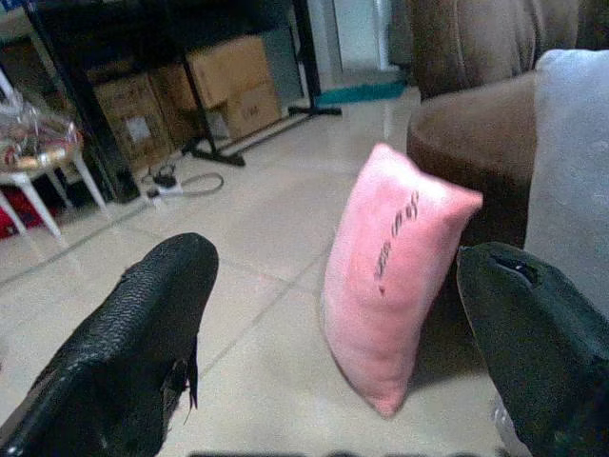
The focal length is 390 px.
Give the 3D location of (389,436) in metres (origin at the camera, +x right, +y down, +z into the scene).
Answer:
(0.118, 0.311, 0.582)

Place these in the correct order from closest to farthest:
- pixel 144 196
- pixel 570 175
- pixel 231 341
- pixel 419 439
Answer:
pixel 570 175
pixel 419 439
pixel 231 341
pixel 144 196

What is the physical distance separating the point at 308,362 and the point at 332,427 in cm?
13.4

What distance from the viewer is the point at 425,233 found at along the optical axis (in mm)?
480

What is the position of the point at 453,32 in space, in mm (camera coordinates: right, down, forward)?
(228, -316, 619)

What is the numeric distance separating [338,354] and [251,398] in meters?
0.177

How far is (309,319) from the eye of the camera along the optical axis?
811 mm

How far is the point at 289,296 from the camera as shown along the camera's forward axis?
0.881 m

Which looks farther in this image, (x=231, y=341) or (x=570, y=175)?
(x=231, y=341)

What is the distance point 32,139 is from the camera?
126.1 cm

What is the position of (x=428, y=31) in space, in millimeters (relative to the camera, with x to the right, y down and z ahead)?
(191, -322, 628)

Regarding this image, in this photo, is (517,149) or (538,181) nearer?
(538,181)

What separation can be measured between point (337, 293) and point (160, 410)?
0.565m

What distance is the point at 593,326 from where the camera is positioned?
0.064 metres

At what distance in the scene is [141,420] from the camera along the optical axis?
6.5cm

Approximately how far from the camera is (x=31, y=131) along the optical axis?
1.255m

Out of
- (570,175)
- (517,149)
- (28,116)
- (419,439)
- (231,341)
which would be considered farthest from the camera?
(28,116)

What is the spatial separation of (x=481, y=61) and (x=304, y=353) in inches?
23.90

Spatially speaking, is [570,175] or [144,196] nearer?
[570,175]

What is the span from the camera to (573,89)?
0.296 meters

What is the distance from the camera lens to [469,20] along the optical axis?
61.7 centimetres

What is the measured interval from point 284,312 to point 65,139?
3.429ft
